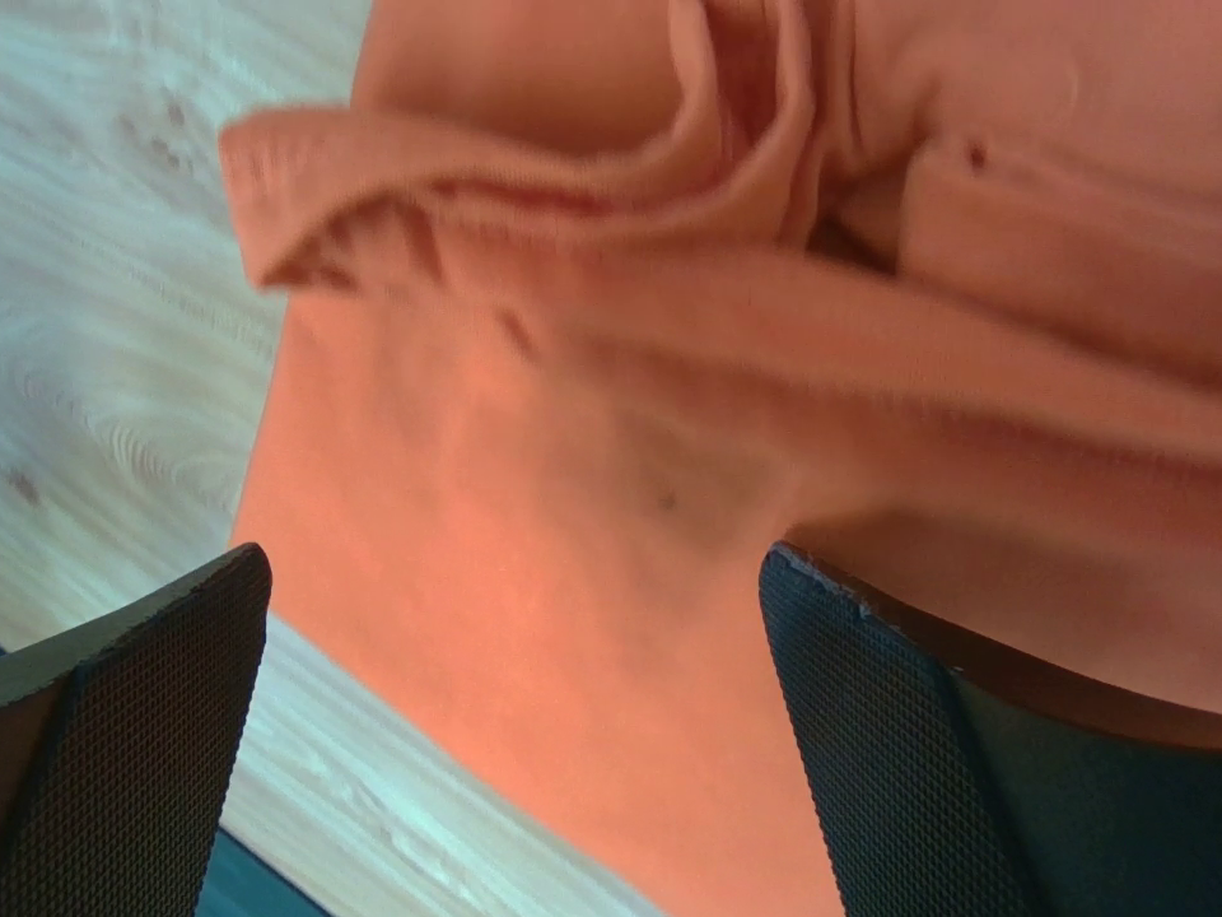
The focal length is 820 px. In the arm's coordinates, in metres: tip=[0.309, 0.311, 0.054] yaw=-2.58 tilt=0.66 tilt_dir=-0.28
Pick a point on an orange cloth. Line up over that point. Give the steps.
Orange cloth: at (603, 392)
Spot straight below the gripper: (574, 497)
Gap right in the picture ≈ 0.008 m
Gap up in the picture ≈ 0.026 m
Picture right, in the arm's axes = (cos(yaw), sin(yaw)) = (cos(-2.58), sin(-2.58)) = (-0.846, -0.533)
Picture up, in the arm's axes = (-sin(yaw), cos(yaw)) = (0.533, -0.846)
Move = gap right * picture right + gap up * picture up = 0.008 * (-0.846, -0.533) + 0.026 * (0.533, -0.846) = (0.007, -0.026) m
Goal = tip + move = (0.309, 0.311) + (0.007, -0.026) = (0.316, 0.285) m
Length of the move = sqrt(0.007^2 + (-0.026)^2) = 0.027 m
Lined up to begin with (within 0.02 m)? 0.027 >= 0.02, so no
